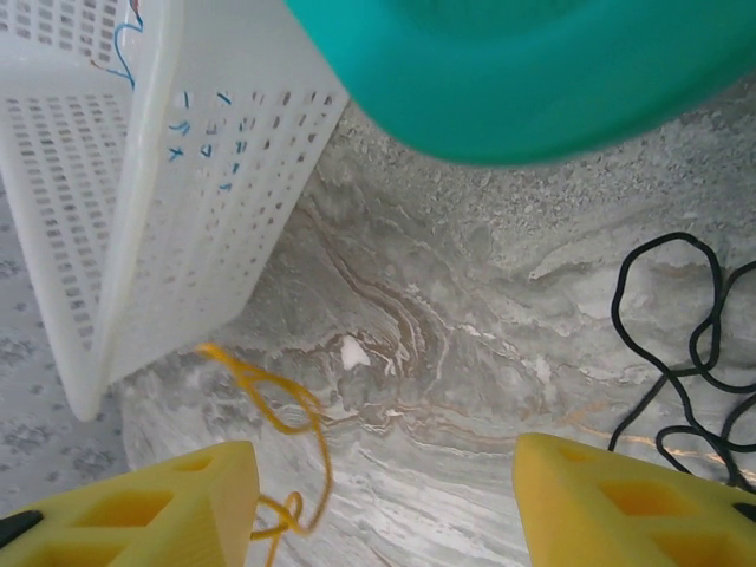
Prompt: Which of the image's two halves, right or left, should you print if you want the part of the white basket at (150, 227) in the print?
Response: left

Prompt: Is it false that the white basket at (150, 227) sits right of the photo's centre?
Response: yes

